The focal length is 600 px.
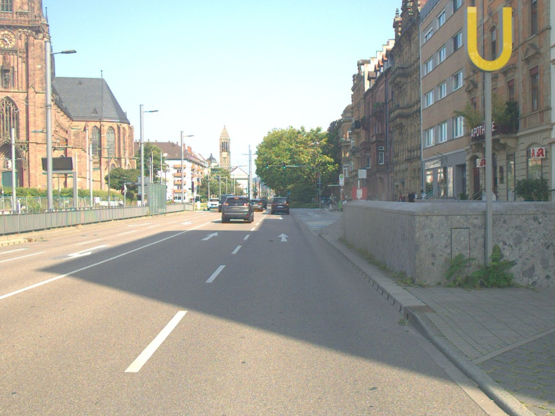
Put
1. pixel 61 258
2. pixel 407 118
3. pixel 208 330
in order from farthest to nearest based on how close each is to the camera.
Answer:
pixel 407 118 → pixel 61 258 → pixel 208 330

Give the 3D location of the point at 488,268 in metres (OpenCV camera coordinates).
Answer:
(3.53, 0.97, 9.95)

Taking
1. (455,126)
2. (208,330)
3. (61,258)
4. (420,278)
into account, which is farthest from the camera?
(455,126)

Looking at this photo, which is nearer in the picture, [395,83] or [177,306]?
[177,306]

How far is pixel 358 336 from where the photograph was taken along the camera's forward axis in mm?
6826

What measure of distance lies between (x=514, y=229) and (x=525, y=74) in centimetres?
2464

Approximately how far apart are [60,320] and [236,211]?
28431 mm

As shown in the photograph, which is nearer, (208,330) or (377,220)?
(208,330)

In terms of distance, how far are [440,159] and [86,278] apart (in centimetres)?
4211

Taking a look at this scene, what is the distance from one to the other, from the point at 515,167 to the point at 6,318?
30.9m

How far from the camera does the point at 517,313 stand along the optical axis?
302 inches

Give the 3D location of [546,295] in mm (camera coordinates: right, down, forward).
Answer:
(4148, 1280, 9125)

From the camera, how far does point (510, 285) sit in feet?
32.6

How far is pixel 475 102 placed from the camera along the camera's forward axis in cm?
3955

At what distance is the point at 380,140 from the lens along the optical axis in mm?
73151

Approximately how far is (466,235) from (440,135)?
41.8m

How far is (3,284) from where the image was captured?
11195mm

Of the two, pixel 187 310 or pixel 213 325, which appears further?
pixel 187 310

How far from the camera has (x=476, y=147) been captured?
37.7 m

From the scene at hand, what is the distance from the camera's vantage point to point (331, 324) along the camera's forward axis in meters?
7.49

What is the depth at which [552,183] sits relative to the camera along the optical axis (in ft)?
95.5

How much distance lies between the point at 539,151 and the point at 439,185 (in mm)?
21119

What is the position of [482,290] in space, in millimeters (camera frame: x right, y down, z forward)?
(3259, 1250, 9452)
